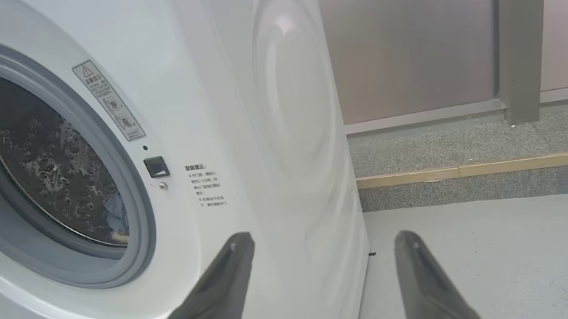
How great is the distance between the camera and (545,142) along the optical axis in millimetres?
896

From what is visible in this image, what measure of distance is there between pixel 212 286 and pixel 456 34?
119.9 centimetres

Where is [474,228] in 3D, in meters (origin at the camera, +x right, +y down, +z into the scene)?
(0.472, 0.169, 0.843)

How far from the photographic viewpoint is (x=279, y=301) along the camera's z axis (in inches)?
16.10

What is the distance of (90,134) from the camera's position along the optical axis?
0.397 metres

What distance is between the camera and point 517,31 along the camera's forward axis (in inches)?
37.67

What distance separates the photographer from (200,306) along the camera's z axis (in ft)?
0.269

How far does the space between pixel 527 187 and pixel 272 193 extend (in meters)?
0.801

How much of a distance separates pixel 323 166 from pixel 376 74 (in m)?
0.711

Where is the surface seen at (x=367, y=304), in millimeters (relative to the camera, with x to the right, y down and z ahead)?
(175, 305, 726)

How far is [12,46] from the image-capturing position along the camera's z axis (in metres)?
0.384

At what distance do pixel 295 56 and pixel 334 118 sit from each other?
7.00 inches

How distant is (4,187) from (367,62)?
0.982 metres

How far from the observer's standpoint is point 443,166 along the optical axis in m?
0.937

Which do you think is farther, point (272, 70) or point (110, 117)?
point (272, 70)

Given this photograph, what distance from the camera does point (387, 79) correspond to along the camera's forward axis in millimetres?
1186

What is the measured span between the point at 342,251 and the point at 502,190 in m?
0.557

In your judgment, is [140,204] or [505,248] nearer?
[140,204]

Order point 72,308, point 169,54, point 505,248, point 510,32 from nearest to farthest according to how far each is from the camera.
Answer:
point 169,54
point 72,308
point 505,248
point 510,32

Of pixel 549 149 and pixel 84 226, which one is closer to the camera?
pixel 84 226

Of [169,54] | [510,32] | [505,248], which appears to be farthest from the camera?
[510,32]

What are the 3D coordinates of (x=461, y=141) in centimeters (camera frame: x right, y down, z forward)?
(52.5, -5.6, 103.1)

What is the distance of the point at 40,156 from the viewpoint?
62.0cm
